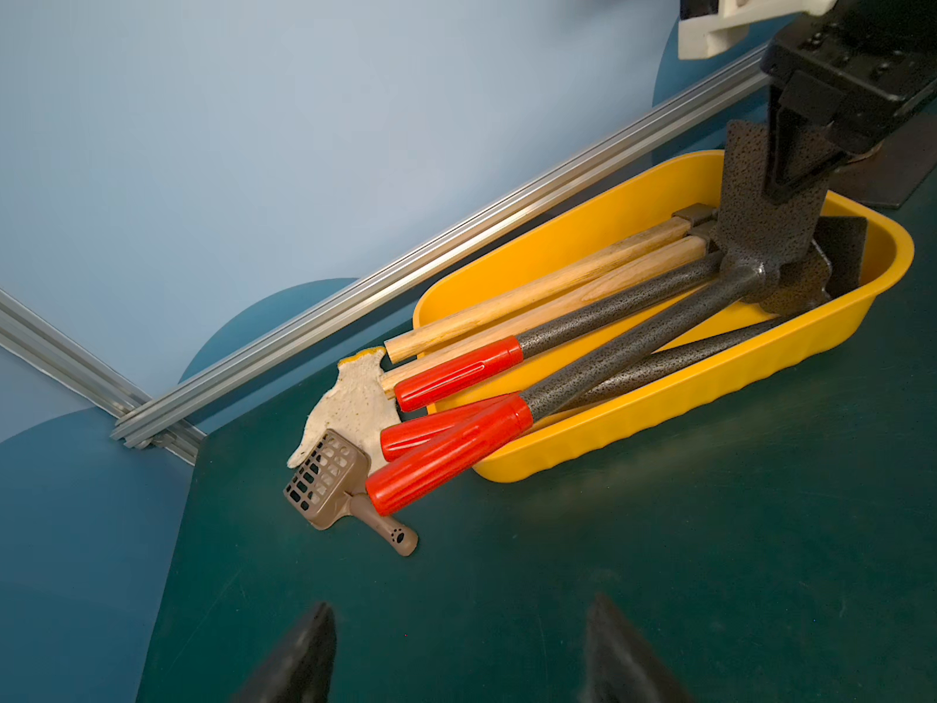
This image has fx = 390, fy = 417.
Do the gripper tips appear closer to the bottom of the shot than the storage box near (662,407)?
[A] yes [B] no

A

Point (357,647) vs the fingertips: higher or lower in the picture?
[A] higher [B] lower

B

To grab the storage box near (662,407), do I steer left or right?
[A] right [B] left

A

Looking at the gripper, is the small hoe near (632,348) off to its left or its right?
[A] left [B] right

B

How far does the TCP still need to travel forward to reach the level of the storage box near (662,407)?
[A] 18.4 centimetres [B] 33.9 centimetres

A

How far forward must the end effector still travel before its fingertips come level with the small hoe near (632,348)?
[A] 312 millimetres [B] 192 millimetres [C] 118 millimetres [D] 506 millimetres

B

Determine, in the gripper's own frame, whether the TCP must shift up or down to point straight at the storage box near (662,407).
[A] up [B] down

B

